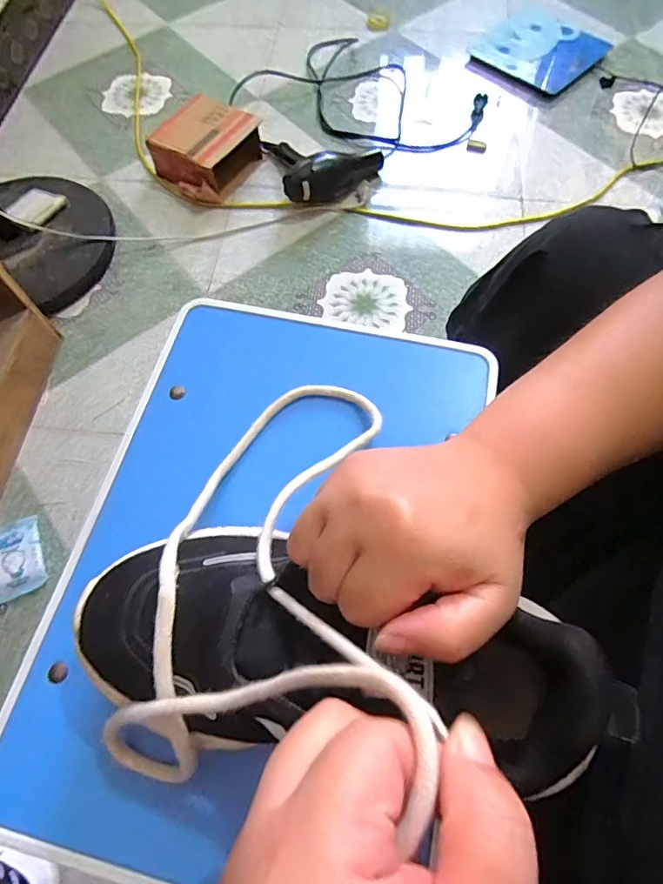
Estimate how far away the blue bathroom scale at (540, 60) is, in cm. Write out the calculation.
Edge pixels: (470, 59), (611, 46)
Actual size ≈ 34.5 cm
Apparent size = sqrt((611 - 470)^2 + (59 - 46)^2) = 142 px
Focal length ≈ 490 px
Depth = focal length * actual size / apparent size = 490 * 34.5 / 142 = 119.0 cm
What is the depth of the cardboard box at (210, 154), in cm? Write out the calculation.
Edge pixels: (239, 108), (171, 183)
Actual size ≈ 21.1 cm
Apparent size = sqrt((239 - 171)^2 + (183 - 108)^2) = 101 px
Depth = focal length * actual size / apparent size = 490 * 21.1 / 101 = 102.4 cm
